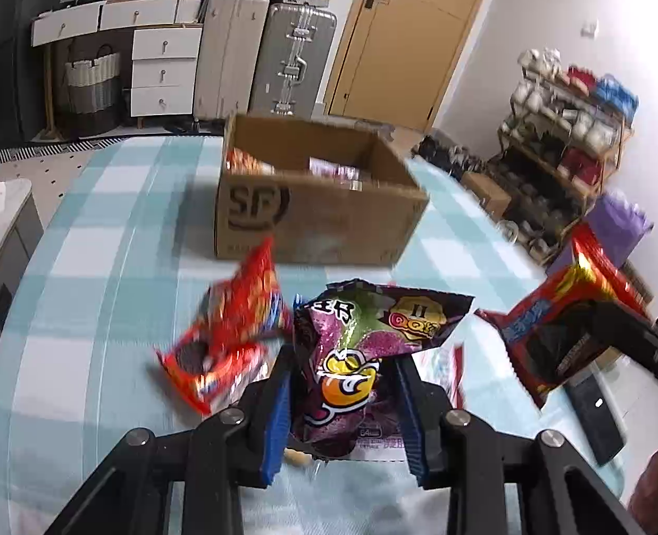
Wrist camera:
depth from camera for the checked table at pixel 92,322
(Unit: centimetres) 24.9 cm.
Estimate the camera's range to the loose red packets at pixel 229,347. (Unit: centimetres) 23.0 cm.
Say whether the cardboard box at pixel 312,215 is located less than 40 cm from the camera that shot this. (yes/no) Yes.
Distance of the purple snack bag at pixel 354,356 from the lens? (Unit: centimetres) 10.7 cm.
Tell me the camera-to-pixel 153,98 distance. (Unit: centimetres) 147.6 cm.
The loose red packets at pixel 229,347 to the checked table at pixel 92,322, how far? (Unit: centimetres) 15.7 cm.
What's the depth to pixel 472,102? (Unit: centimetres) 232.2 cm.
